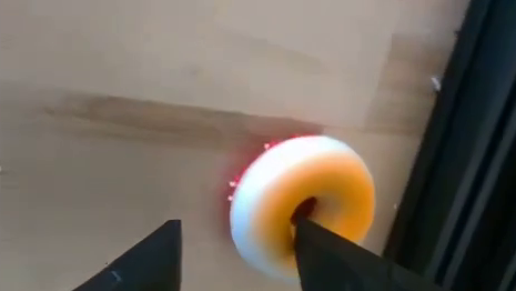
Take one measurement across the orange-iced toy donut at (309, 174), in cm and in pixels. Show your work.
Actual span ≈ 4.9 cm
Edge pixels: (234, 240), (365, 166)
Span in pixels = √((365 − 234)² + (240 − 166)²) = 150 px
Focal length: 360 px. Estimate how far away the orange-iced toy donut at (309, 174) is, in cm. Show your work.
Depth = focal length × actual span / span in pixels = 360 × 4.9 / 150 = 11.8 cm
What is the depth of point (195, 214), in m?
0.12
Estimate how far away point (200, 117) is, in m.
0.11
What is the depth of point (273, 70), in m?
0.12
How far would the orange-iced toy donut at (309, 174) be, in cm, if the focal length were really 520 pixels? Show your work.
Depth = focal length × actual span / span in pixels = 520 × 4.9 / 150 = 17.0 cm
